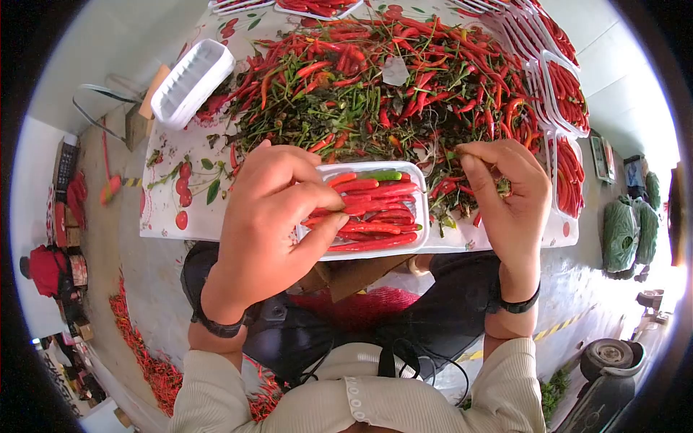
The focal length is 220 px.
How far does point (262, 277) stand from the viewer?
0.141 m

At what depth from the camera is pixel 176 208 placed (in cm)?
23.5

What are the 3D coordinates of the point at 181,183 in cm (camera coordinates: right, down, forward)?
(-22.6, -4.7, 23.8)

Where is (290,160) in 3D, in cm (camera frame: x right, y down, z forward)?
(-3.8, -3.9, 14.4)

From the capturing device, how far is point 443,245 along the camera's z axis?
23.7cm

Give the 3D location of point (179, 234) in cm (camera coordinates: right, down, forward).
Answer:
(-22.4, 2.2, 23.4)

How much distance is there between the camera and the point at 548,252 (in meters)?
0.721

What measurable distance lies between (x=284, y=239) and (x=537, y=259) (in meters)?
0.229

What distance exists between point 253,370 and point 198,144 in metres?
0.898

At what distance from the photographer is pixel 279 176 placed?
138mm

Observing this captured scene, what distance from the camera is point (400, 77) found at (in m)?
0.196

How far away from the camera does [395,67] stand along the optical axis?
0.198m

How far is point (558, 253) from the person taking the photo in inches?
28.62

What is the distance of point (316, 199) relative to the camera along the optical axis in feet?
0.485

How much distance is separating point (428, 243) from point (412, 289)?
0.553 metres
